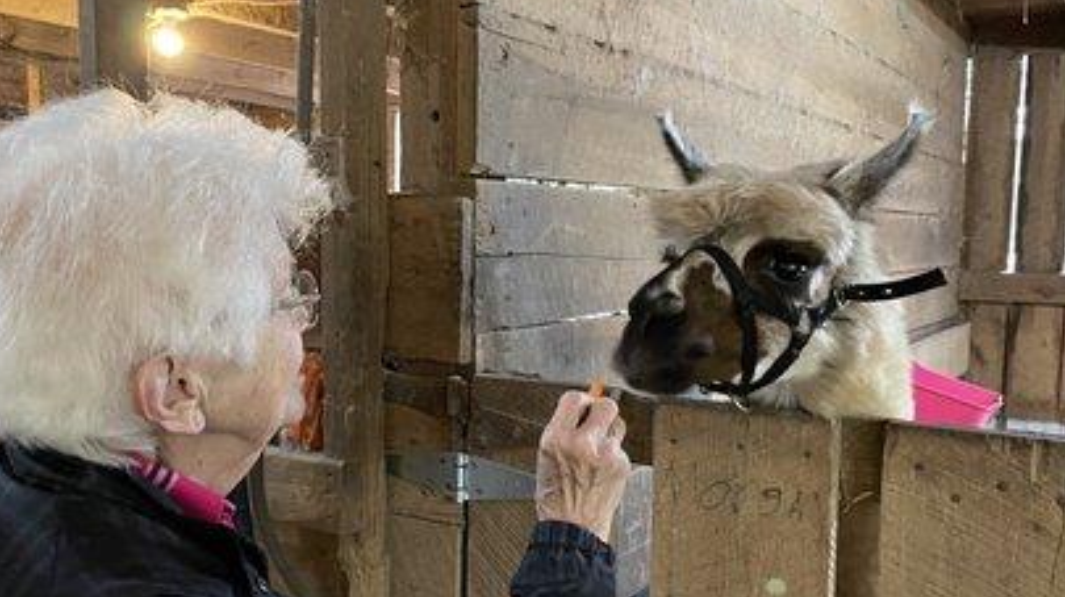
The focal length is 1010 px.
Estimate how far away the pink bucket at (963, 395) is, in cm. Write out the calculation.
Edge pixels: (912, 376), (1002, 409)
True span ≈ 25.3 cm
Span in pixels = √((1002 − 912)² + (409 − 376)²) = 96 px
Distance = focal length × true span ÷ span in pixels = 1010 × 25.3 ÷ 96 = 266.2 cm
